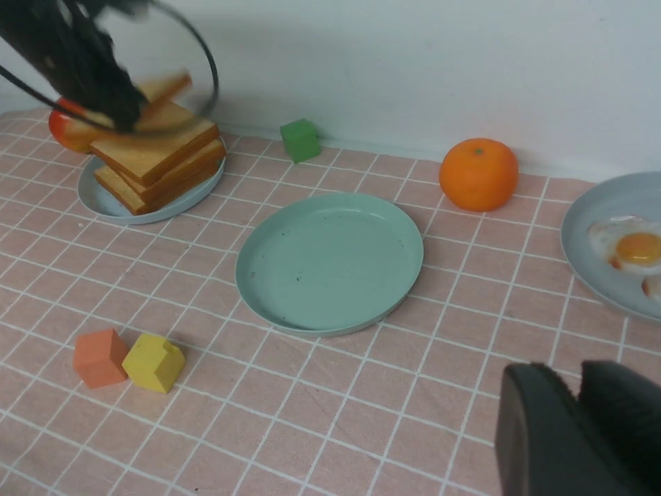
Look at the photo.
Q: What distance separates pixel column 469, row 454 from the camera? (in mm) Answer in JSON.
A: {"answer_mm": 467}
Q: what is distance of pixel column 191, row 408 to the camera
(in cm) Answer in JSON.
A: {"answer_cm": 53.4}
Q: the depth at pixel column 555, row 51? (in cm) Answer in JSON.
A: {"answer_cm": 58.7}
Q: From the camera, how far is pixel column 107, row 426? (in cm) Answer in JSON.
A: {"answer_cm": 53.5}
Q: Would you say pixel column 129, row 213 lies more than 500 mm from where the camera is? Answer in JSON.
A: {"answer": true}
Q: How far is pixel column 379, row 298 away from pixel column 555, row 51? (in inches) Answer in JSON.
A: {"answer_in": 11.0}
